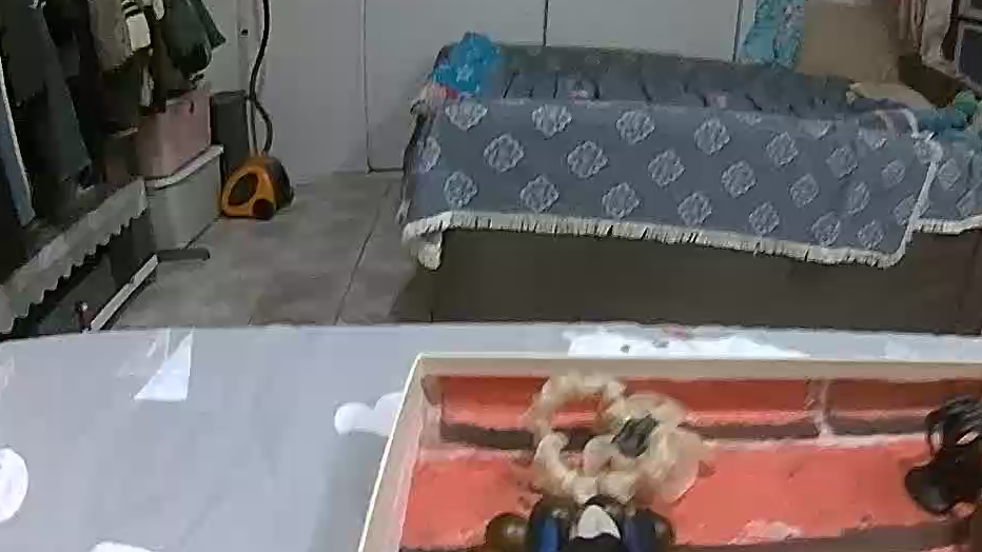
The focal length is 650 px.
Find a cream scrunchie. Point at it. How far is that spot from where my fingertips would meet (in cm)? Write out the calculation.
Where the fingertips would meet: at (585, 529), depth ≈ 13.1 cm
Cream scrunchie: at (623, 469), depth ≈ 27.3 cm
Ahead = object depth − fingertip depth = 27.3 − 13.1 = 14.2 cm
Right of the fingertips ≈ 1.6 cm
Down from the fingertips ≈ 1.2 cm
Total distance = √(ahead² + right² + down²) = √(14.2² + 1.6² + 1.2²) = 14.3 cm
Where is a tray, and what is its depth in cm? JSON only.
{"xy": [798, 516], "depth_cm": 27.5}
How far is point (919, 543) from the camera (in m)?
0.260
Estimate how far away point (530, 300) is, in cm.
153.9
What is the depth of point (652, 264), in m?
1.535
